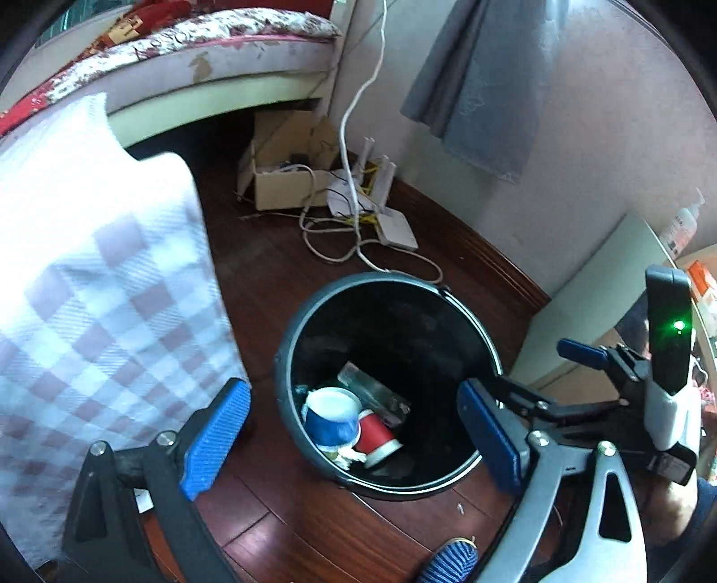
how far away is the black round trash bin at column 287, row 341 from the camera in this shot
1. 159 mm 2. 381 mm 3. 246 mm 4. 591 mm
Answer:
3.
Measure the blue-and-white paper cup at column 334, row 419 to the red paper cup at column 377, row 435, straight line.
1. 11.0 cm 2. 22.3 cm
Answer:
1.
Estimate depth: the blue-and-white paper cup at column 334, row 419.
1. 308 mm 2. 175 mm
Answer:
1.
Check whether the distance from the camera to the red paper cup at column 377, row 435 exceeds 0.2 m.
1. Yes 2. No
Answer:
1.
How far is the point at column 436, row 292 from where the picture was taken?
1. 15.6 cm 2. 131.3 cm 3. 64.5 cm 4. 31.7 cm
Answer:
4.
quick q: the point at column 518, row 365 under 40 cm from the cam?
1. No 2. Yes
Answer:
1.
